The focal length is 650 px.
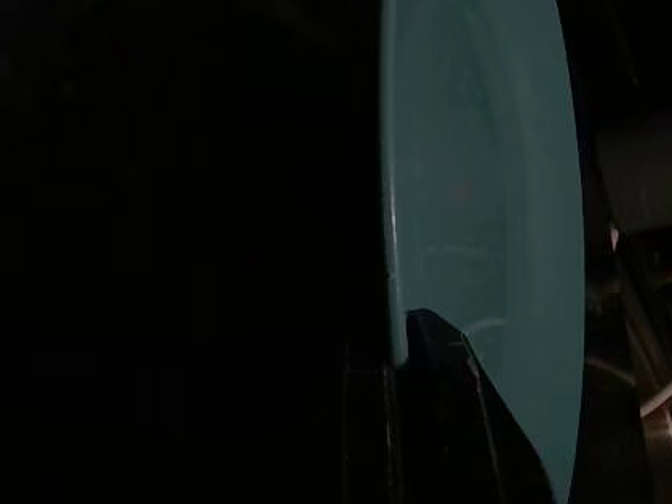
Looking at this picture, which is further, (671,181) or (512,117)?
(671,181)

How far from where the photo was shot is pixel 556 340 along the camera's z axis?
0.239 metres

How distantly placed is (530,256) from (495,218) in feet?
0.087

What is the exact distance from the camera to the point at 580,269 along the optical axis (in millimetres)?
257

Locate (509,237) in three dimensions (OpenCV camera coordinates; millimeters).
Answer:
(61, -5, 228)

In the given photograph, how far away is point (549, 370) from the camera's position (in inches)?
9.10

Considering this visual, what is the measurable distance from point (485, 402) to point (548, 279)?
17.1 centimetres

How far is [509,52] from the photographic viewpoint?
8.82 inches

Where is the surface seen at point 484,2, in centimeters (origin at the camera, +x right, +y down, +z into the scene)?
(4.6, -7.8, 20.0)

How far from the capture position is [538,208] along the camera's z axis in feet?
0.808

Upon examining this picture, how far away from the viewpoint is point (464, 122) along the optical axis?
203 millimetres

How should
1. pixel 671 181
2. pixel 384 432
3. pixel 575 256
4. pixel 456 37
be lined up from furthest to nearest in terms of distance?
pixel 671 181 > pixel 575 256 > pixel 456 37 > pixel 384 432

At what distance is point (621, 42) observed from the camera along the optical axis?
60.9cm

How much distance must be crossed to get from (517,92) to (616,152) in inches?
15.99

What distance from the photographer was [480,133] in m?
0.212

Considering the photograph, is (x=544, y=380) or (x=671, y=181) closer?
(x=544, y=380)

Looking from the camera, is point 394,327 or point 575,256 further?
point 575,256

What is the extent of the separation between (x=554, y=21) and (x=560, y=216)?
0.242 ft

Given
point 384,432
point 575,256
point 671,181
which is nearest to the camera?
point 384,432

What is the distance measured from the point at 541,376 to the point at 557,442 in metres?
0.022

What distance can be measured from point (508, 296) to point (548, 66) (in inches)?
3.55

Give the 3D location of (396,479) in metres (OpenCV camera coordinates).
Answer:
(0.007, 0.025, 0.071)

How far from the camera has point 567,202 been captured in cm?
25.7
